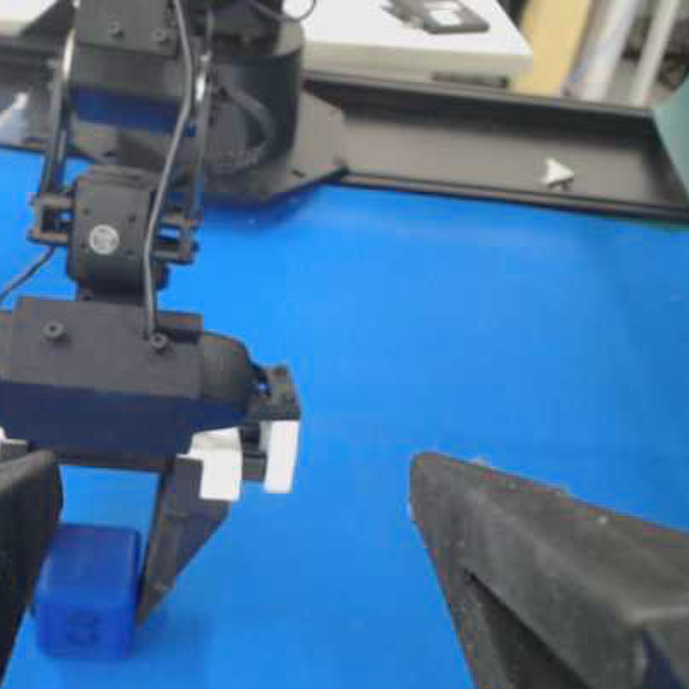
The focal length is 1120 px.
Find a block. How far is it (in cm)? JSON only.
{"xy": [89, 592], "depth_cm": 42.1}
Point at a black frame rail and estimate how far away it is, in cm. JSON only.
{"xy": [482, 103], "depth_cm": 87.6}
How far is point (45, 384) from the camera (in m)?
0.330
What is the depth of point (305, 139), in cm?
78.1
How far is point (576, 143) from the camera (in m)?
0.871
